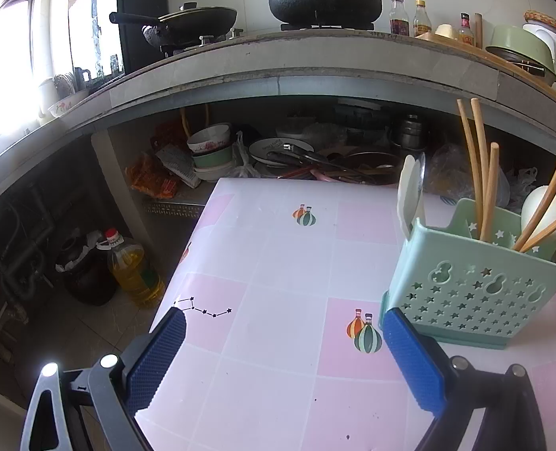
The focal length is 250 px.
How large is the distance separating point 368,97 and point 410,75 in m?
0.096

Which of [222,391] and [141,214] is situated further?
[141,214]

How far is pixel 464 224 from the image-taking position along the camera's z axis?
0.612ft

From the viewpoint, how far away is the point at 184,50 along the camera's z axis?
1.849 ft

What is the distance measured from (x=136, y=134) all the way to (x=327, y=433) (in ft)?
3.015

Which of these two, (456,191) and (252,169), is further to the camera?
(252,169)

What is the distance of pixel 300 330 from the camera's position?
0.246 m

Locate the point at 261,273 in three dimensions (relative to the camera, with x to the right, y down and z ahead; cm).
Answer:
(-2.1, 6.3, 31.4)

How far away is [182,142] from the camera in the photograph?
2.892ft

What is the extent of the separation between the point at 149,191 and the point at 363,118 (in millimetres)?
741

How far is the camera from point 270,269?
31.8 centimetres

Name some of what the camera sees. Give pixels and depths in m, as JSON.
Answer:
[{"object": "green perforated utensil holder", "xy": [476, 291], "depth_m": 0.155}, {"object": "pink-and-white table", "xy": [273, 279], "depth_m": 0.305}, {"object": "oil bottle", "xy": [134, 271], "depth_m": 0.749}]

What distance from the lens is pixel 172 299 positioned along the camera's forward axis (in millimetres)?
289

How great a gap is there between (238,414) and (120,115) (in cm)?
70.9

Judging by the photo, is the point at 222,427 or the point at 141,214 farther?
the point at 141,214

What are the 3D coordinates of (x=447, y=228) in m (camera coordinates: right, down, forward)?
(0.165, 0.000, 0.196)

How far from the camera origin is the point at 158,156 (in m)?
0.756

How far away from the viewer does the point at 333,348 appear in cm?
22.5
